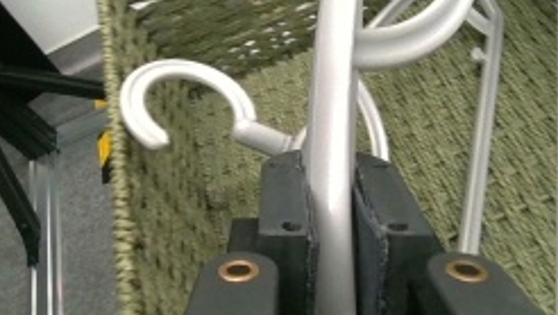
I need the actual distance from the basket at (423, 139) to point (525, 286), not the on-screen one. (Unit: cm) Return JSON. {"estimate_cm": 9.9}
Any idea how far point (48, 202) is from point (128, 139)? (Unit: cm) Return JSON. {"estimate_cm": 112.8}
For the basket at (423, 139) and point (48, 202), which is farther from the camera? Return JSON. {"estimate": "point (48, 202)"}
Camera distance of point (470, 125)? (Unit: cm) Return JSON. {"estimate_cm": 28.8}
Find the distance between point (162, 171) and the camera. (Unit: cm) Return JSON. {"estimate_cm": 23.9}
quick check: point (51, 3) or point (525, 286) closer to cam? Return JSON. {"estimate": "point (525, 286)"}
